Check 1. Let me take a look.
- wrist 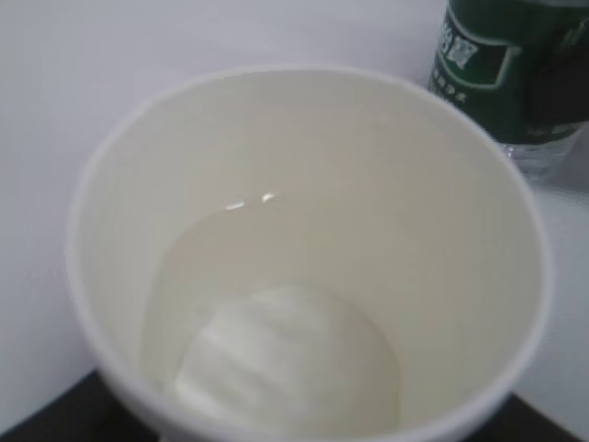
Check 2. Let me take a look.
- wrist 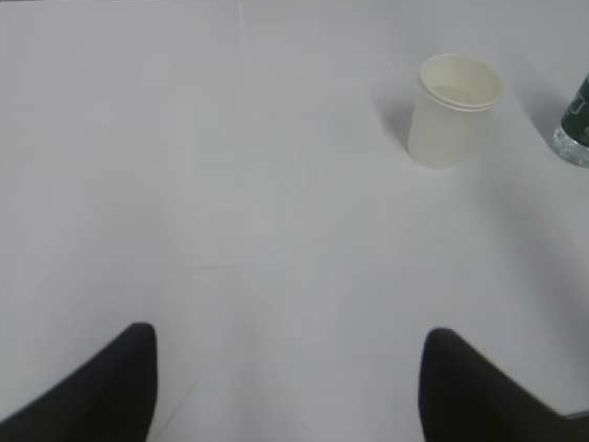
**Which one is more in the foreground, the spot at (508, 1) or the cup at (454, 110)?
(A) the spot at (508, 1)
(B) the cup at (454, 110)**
(B) the cup at (454, 110)

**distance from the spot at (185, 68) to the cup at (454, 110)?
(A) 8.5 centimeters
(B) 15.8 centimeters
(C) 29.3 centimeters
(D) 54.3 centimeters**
(C) 29.3 centimeters

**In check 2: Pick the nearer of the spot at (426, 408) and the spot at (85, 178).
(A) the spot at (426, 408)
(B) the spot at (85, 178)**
(A) the spot at (426, 408)

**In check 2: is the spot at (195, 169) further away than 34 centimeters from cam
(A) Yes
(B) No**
(A) Yes

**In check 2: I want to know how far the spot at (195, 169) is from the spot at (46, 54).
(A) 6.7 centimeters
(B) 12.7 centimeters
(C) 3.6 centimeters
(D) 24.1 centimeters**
(D) 24.1 centimeters

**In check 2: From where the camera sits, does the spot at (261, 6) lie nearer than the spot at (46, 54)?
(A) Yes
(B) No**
(B) No

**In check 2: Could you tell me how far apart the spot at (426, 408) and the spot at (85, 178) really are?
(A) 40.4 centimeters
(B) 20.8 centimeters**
(A) 40.4 centimeters

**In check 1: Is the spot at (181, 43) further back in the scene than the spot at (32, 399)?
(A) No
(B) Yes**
(B) Yes

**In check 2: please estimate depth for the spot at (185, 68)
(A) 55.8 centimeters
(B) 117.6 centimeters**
(A) 55.8 centimeters

